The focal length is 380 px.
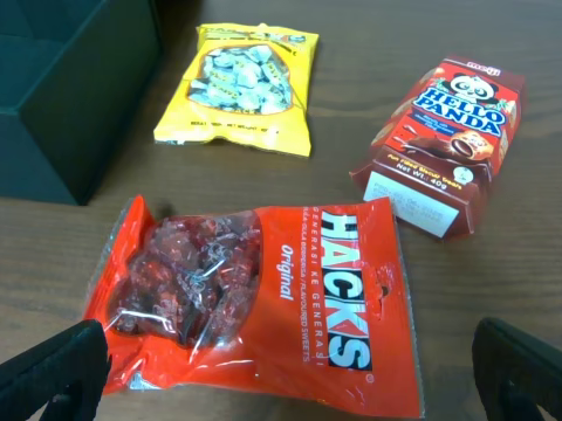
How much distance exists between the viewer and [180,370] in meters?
0.167

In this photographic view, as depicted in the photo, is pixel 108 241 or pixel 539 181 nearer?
pixel 108 241

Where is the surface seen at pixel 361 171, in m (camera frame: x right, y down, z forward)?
(0.049, -0.024, 0.234)

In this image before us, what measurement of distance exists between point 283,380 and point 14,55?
363 mm

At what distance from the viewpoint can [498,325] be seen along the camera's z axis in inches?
3.39

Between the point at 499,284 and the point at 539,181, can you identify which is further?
the point at 539,181

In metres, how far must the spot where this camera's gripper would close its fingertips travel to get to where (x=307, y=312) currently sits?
0.086

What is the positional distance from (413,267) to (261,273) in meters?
0.099

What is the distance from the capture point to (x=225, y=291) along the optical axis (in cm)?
18.1

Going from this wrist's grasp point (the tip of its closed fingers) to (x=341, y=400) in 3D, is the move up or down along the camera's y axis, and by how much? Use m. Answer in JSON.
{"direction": "down", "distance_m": 0.047}

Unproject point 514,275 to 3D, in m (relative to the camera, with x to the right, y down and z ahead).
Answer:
(0.140, 0.039, 0.225)

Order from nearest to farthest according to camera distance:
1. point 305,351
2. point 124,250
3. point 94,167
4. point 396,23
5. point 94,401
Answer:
point 94,401
point 305,351
point 124,250
point 94,167
point 396,23

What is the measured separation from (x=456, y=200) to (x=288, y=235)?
0.094 metres

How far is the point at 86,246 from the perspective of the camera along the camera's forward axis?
0.231 metres

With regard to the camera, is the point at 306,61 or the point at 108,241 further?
the point at 306,61

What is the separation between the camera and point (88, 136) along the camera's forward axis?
245 mm

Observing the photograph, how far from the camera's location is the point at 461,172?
0.712 feet

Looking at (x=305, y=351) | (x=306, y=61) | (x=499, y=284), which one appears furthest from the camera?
(x=306, y=61)

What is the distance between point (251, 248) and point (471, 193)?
0.125 meters

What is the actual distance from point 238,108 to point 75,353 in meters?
0.217

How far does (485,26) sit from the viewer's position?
388 mm

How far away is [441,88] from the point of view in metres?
0.263

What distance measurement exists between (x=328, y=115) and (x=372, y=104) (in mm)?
40

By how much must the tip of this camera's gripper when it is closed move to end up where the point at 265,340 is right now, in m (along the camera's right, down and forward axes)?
(-0.008, 0.023, 0.071)

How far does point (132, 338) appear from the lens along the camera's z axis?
17.3 centimetres

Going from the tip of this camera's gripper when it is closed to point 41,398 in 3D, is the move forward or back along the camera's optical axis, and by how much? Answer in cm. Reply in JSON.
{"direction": "back", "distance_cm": 2.1}

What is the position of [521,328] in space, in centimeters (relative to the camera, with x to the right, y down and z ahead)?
(13.3, 6.5, 20.7)
